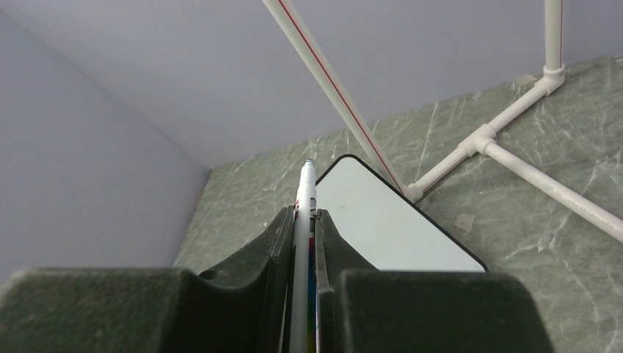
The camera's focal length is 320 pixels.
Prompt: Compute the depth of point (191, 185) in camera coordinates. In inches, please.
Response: The depth is 43.3 inches.

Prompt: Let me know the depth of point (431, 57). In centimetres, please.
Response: Roughly 68.4 centimetres.

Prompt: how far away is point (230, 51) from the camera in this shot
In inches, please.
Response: 29.5 inches or so.

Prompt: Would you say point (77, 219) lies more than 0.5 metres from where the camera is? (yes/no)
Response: Yes.

